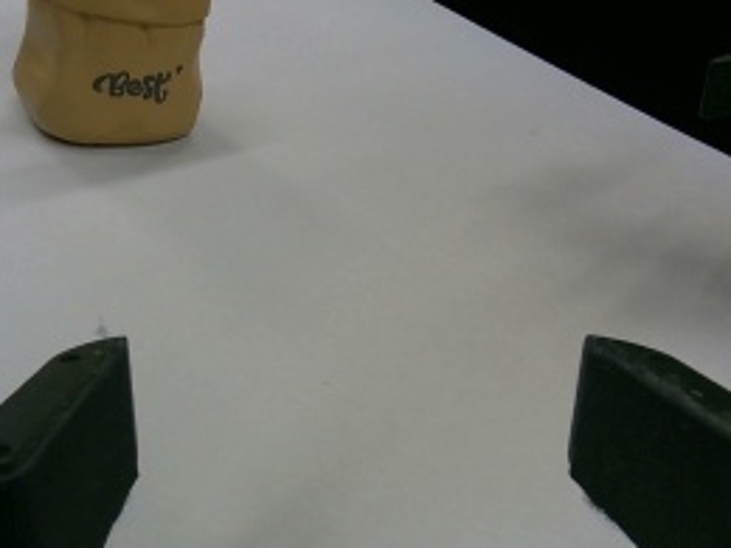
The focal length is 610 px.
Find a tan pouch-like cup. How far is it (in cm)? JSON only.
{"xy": [105, 68], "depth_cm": 25.1}
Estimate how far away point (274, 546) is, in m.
0.17
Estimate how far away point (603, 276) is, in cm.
30.8
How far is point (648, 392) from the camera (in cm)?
8.3
